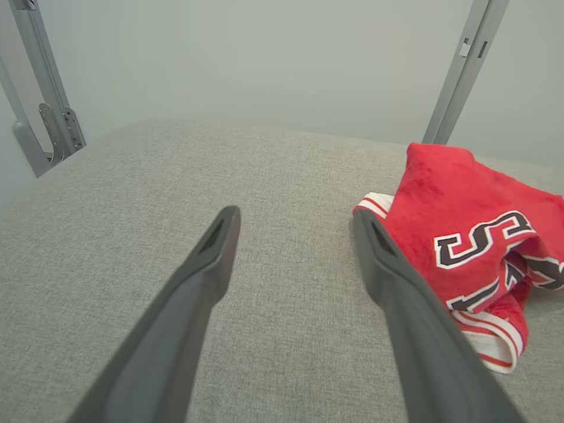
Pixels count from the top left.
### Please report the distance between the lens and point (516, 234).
Point (516, 234) sits 15.7cm from the camera.

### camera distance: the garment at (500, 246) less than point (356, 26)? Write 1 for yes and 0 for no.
1

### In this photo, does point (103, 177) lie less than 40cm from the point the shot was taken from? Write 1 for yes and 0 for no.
1

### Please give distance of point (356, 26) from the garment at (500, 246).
The segment joining point (356, 26) and the garment at (500, 246) has a length of 47.1cm.

